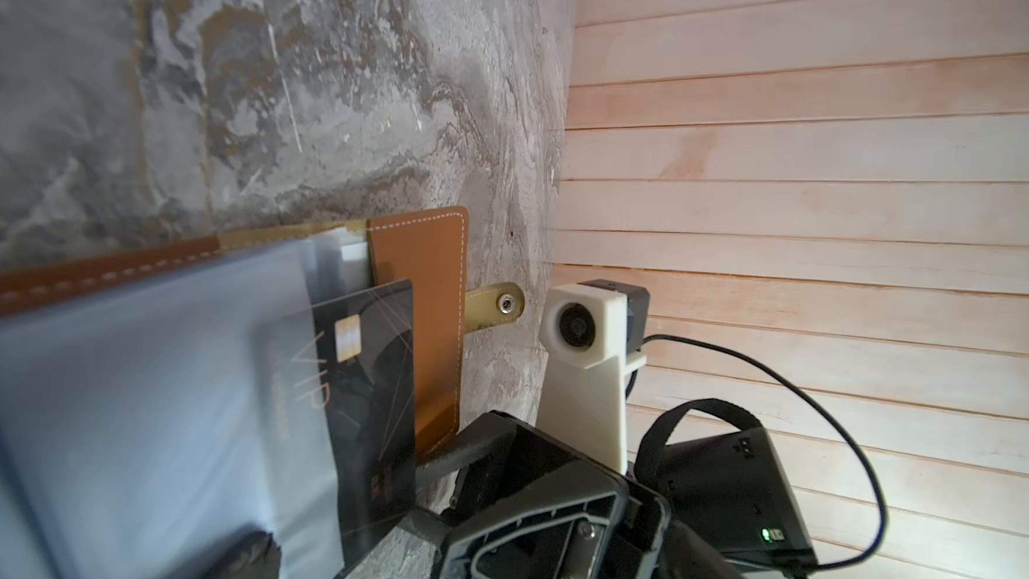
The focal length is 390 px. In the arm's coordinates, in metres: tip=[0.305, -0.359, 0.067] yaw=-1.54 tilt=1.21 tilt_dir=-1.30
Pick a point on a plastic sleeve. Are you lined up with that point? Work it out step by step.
Plastic sleeve: pixel (159, 388)
Going straight down, the gripper lands at: (317, 507)
Gap right in the picture ≈ -0.034 m
Gap up in the picture ≈ 0.047 m
Picture right, in the arm's axes = (cos(yaw), sin(yaw)) = (cos(-1.54), sin(-1.54)) = (0.031, -1.000)
Picture up, in the arm's axes = (-sin(yaw), cos(yaw)) = (1.000, 0.031)
Move = gap right × picture right + gap up × picture up = -0.034 × (0.031, -1.000) + 0.047 × (1.000, 0.031) = (0.046, 0.035) m
Target = tip + move = (0.305, -0.359) + (0.046, 0.035) = (0.351, -0.324) m
Length of the move = √(0.046² + 0.035²) = 0.058 m
Lined up (within 0.02 m)? 0.058 ≥ 0.02, so no
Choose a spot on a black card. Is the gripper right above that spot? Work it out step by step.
Black card: pixel (365, 388)
Going straight down, the gripper lands at: (317, 507)
Gap right in the picture ≈ 0.021 m
Gap up in the picture ≈ 0.026 m
Picture right, in the arm's axes = (cos(yaw), sin(yaw)) = (cos(-1.54), sin(-1.54)) = (0.031, -1.000)
Picture up, in the arm's axes = (-sin(yaw), cos(yaw)) = (1.000, 0.031)
Move = gap right × picture right + gap up × picture up = 0.021 × (0.031, -1.000) + 0.026 × (1.000, 0.031) = (0.027, -0.020) m
Target = tip + move = (0.305, -0.359) + (0.027, -0.020) = (0.332, -0.379) m
Length of the move = √(0.027² + (-0.020)²) = 0.034 m
Lined up (within 0.02 m)? 0.034 ≥ 0.02, so no
